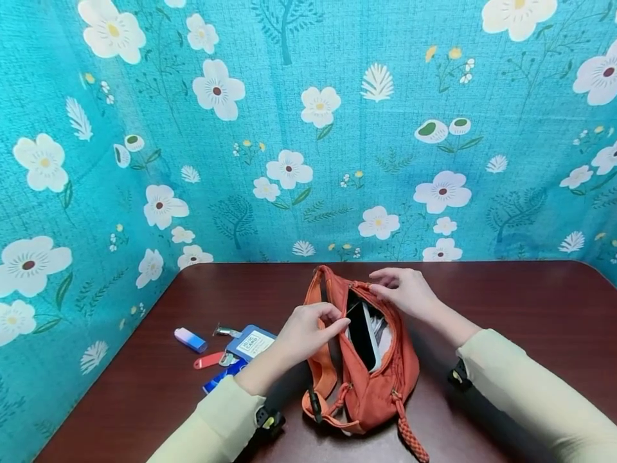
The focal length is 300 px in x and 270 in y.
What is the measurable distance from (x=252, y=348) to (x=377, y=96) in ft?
1.813

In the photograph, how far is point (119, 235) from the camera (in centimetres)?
52.4

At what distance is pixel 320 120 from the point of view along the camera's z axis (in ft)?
1.767

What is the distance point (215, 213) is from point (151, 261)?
0.561 feet

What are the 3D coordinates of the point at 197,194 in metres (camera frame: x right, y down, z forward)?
(-0.243, -0.089, 0.692)

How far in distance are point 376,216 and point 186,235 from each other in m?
0.457

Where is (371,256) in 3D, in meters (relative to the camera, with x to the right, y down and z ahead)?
(0.160, 0.070, 0.755)

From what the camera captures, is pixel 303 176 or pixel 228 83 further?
pixel 303 176

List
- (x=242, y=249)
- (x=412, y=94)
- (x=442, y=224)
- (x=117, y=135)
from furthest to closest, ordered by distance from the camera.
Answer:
(x=242, y=249) → (x=442, y=224) → (x=117, y=135) → (x=412, y=94)

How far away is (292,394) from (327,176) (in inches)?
17.05

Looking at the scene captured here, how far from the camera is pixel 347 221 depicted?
2.257 feet

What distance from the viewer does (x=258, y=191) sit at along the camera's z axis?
65.4cm

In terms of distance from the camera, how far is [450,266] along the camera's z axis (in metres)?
0.720

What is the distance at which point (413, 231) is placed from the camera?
70.1cm

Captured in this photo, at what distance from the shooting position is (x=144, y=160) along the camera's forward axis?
2.112ft

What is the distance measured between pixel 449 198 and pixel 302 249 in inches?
14.33

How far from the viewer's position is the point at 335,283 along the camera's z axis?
55.3cm

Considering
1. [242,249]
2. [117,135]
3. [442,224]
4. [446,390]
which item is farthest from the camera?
[242,249]

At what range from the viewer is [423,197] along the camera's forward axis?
643 mm

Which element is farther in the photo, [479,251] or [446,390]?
[479,251]

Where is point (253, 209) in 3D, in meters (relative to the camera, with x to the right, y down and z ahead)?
(-0.122, -0.054, 0.691)

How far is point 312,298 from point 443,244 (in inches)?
13.96
